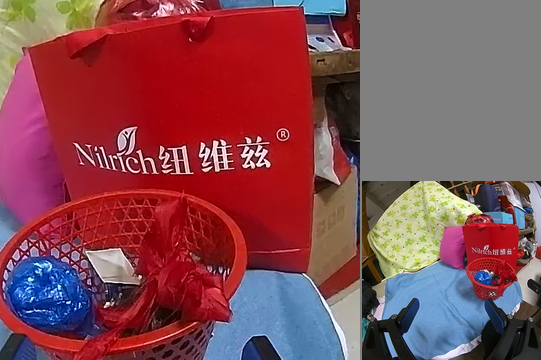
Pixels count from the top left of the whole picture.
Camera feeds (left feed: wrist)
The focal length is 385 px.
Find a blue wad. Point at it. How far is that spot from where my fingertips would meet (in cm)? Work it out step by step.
Where the fingertips would meet: at (136, 337), depth ≈ 12.9 cm
Blue wad: at (46, 295), depth ≈ 29.3 cm
Ahead = object depth − fingertip depth = 29.3 − 12.9 = 16.4 cm
Right of the fingertips ≈ -6.8 cm
Down from the fingertips ≈ 1.4 cm
Distance = √(ahead² + right² + down²) = √(16.4² + (-6.8)² + 1.4²) = 17.8 cm
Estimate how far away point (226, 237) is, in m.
0.356
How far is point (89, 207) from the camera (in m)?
0.445
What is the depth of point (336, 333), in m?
0.406
